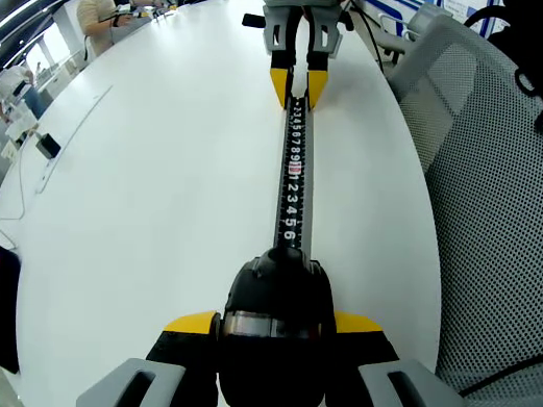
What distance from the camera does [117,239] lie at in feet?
0.609

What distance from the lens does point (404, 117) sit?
265 mm

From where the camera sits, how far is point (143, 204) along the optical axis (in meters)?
0.203

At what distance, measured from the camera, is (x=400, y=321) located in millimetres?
133

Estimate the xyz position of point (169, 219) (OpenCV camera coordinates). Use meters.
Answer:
(-0.096, 0.014, 0.192)

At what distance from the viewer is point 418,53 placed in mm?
209

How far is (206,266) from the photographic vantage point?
0.168m

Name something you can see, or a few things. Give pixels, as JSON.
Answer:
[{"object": "grey mesh chair", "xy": [503, 188]}, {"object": "tape measure", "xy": [276, 323]}]

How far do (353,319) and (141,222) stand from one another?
202 millimetres

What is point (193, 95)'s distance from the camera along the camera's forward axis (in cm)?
29.0

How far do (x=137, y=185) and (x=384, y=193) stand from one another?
25.8cm

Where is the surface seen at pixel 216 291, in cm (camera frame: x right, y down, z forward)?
(-4.3, 6.8, 15.8)

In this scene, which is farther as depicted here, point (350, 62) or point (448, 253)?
point (350, 62)

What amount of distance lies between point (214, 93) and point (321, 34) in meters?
0.172

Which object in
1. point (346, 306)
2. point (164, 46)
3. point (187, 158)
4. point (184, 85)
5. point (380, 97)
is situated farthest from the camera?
point (164, 46)

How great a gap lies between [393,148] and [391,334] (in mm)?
187

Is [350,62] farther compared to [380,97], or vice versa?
[350,62]

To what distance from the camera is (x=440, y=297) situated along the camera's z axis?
13.5 cm
